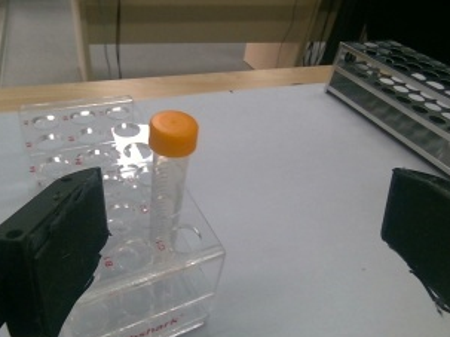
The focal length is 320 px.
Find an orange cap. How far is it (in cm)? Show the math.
Location: (173, 141)
Edges: (149, 133), (196, 133)
Apparent size = 196 - 149 = 47 px
True size ~ 2.0 cm
Depth = focal length * true size / apparent size = 320 * 2.0 / 47 = 13.6 cm
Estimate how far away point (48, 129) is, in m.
0.207
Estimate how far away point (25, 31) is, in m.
2.328
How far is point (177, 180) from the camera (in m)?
0.149
